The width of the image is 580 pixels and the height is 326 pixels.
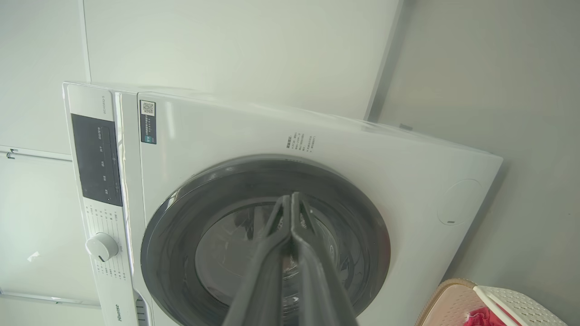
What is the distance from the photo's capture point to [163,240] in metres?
0.385

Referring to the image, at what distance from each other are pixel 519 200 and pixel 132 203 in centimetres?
73.6

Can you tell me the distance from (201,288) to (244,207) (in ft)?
0.705

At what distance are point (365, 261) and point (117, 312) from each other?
23.48 inches

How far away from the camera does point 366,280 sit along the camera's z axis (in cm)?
50.0

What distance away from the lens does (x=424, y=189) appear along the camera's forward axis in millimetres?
448

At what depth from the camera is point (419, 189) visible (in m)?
0.445

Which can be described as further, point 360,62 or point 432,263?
point 360,62

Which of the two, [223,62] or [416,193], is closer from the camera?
[416,193]

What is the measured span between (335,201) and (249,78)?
1.994 feet

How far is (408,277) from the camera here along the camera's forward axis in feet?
1.777

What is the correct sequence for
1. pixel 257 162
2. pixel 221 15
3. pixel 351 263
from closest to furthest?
pixel 257 162, pixel 351 263, pixel 221 15

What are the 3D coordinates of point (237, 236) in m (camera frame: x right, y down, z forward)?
(-0.112, 0.118, 0.474)

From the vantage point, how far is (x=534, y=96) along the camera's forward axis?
0.385 meters

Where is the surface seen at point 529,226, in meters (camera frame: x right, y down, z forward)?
(0.444, 0.084, 0.392)

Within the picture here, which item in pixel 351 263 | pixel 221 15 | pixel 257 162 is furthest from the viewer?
pixel 221 15

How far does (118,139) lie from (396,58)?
2.978ft

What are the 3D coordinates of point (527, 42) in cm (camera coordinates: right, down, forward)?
(44.4, -25.9, 38.6)

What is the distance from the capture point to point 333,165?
39.1 centimetres

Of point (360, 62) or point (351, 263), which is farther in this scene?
point (360, 62)

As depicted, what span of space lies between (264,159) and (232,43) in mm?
609

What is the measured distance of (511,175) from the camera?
0.435 m

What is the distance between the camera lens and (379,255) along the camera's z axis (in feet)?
1.531
